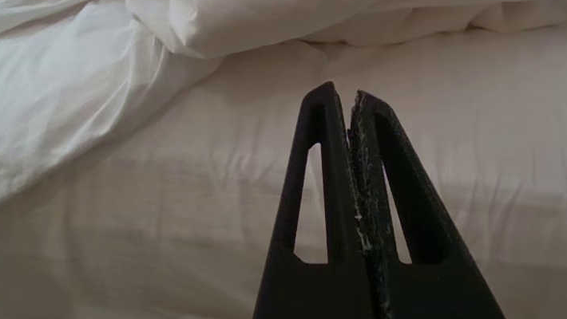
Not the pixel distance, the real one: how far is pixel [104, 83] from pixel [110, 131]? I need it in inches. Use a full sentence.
As the crow flies, pixel [104, 83] to pixel [110, 131] is 1.5 in.
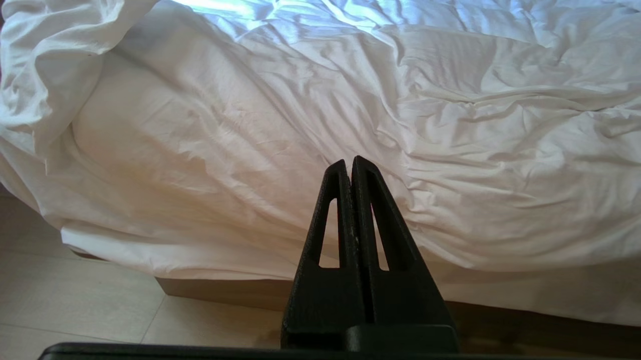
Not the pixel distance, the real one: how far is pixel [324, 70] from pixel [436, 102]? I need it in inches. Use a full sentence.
As the crow flies, pixel [324, 70] to pixel [436, 102] is 6.7 in.
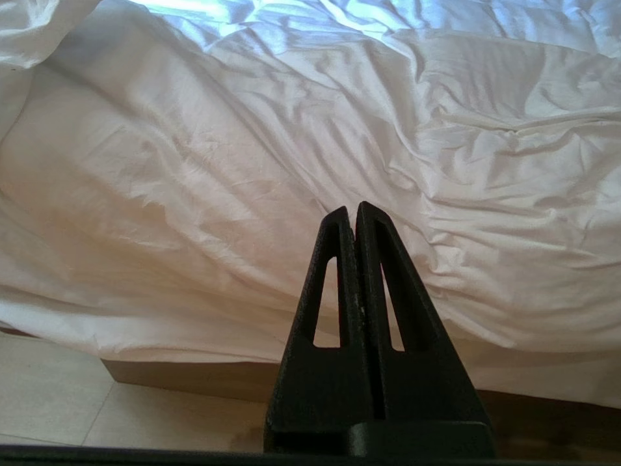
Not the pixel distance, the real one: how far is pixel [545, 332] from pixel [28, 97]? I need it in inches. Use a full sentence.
As the crow flies, pixel [545, 332] to pixel [28, 97] is 22.0 in.
